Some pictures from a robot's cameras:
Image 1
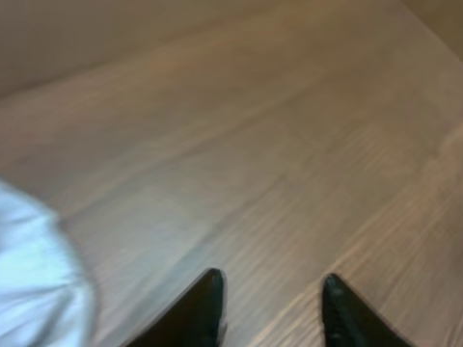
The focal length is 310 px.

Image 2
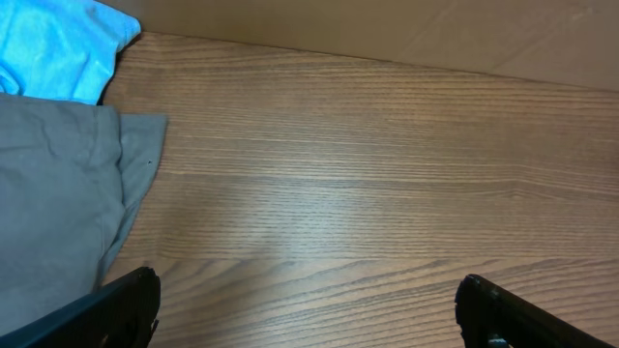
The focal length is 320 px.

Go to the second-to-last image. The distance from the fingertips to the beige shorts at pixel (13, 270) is 12.2 in.
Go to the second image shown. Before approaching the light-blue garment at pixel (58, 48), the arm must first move 9.8 in left and 1.9 in up.
